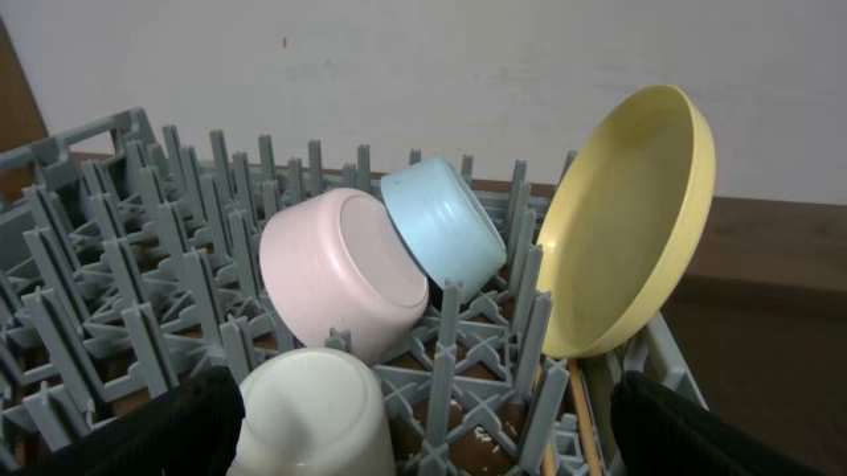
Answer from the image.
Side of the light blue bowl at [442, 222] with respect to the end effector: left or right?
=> Right.
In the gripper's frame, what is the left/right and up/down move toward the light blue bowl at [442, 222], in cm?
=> 1.1 cm right; 4.5 cm down.
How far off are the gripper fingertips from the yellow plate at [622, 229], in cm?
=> 23.9 cm.
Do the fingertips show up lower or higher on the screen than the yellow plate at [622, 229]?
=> Lower.
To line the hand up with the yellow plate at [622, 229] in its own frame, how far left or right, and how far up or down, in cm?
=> 13.2 cm right; 4.9 cm down.
